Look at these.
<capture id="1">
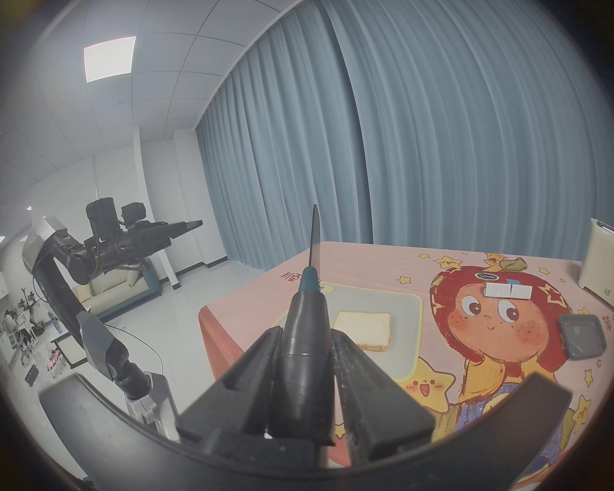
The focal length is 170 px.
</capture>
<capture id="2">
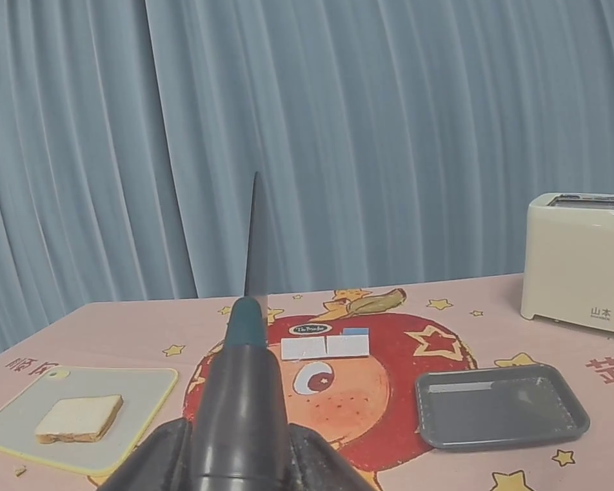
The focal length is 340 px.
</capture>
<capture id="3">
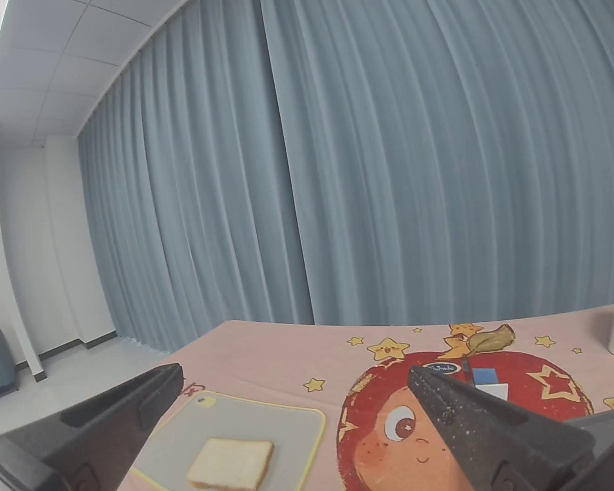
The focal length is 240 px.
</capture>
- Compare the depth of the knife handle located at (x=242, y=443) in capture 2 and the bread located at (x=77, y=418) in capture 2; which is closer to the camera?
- The knife handle
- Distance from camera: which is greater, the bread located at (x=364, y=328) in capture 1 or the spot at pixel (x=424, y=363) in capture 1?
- The bread located at (x=364, y=328) in capture 1
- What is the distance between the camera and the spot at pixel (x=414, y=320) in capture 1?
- 24.5 cm
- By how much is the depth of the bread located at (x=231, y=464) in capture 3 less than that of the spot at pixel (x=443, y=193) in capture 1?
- 52.0 cm
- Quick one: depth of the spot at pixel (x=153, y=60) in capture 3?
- 143.2 cm
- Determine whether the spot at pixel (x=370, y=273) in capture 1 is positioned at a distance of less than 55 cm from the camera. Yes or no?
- Yes
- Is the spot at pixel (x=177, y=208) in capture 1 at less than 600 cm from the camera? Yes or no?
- Yes
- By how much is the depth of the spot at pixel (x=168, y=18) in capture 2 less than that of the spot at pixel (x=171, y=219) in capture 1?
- 165.9 cm
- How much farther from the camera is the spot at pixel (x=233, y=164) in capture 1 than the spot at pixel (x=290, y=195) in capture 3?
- 83.7 cm
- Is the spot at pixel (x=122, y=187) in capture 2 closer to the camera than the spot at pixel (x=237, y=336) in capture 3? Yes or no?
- No
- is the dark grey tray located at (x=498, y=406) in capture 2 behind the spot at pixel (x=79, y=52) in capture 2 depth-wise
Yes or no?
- No
